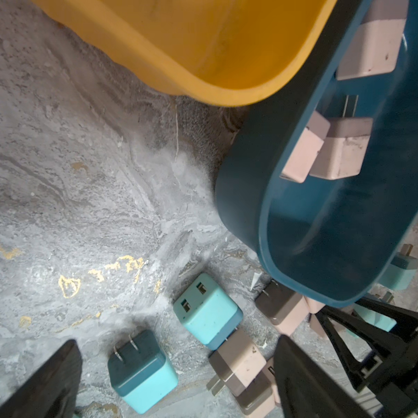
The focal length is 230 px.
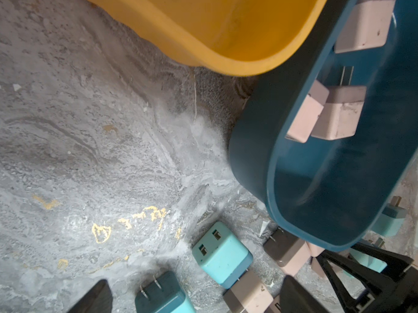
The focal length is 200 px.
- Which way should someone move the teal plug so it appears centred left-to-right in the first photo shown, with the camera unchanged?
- left
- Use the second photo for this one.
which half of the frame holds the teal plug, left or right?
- right
